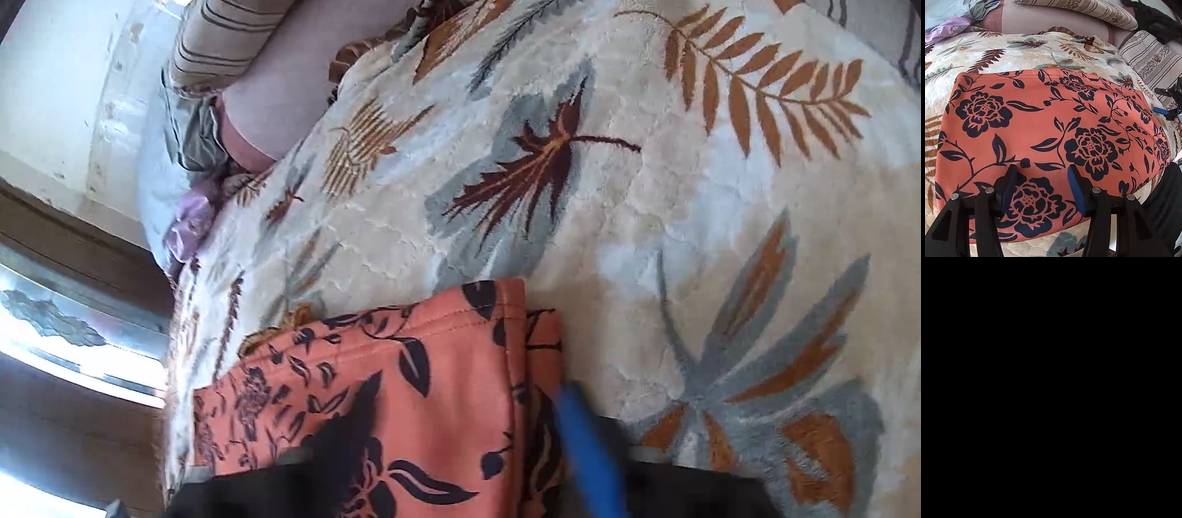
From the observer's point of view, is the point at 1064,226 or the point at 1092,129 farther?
the point at 1092,129

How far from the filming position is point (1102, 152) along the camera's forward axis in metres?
0.15

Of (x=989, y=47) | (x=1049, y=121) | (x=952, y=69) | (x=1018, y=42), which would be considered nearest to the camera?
(x=1049, y=121)

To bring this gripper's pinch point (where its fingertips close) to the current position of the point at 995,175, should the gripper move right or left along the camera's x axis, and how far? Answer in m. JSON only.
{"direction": "left", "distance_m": 0.043}

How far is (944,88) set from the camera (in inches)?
6.50

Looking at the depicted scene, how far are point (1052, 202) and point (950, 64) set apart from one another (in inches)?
15.41

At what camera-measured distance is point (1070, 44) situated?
0.44 metres

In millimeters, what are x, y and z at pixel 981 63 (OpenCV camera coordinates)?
(-174, -167, 233)

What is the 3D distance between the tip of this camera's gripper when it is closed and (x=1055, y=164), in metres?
0.02

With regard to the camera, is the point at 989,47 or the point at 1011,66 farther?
the point at 989,47

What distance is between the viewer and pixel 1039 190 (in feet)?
0.35

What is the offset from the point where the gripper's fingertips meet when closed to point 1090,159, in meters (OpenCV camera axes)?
(0.057, -0.006, 0.009)

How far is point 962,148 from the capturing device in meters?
0.10

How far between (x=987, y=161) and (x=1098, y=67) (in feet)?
1.42

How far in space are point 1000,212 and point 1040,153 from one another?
0.256 ft

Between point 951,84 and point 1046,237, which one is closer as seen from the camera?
point 1046,237

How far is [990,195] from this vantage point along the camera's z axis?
0.06 metres

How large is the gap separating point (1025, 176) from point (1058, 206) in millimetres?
45

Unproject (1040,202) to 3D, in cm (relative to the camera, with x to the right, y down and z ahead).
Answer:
(-1.2, 7.1, 10.0)

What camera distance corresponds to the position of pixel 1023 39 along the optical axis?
366mm

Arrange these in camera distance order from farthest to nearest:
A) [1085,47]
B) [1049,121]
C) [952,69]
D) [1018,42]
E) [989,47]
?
1. [1085,47]
2. [1018,42]
3. [989,47]
4. [952,69]
5. [1049,121]

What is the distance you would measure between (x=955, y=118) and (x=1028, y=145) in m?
0.10

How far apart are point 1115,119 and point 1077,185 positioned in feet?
0.52

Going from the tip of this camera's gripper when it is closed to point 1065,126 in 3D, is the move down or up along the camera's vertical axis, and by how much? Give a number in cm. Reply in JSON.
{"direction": "up", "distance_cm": 4.5}

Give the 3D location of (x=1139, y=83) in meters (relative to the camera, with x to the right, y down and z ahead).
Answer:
(0.413, -0.218, 0.445)

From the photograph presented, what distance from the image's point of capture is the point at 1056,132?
5.88 inches

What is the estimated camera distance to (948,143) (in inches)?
3.81
